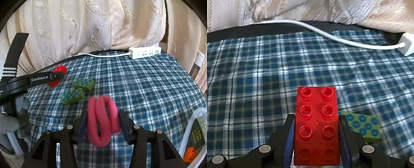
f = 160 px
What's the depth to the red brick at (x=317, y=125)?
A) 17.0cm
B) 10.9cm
B)
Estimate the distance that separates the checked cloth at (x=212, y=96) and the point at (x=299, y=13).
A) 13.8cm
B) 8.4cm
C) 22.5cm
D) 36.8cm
C)
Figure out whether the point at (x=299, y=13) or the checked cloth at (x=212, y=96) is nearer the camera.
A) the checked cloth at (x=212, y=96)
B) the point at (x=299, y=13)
A)
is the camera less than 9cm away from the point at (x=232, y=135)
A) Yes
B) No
B)
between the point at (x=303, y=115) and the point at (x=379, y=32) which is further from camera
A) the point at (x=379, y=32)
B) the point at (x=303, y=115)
A)
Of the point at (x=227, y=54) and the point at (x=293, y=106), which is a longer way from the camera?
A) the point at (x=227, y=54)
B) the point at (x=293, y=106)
A)
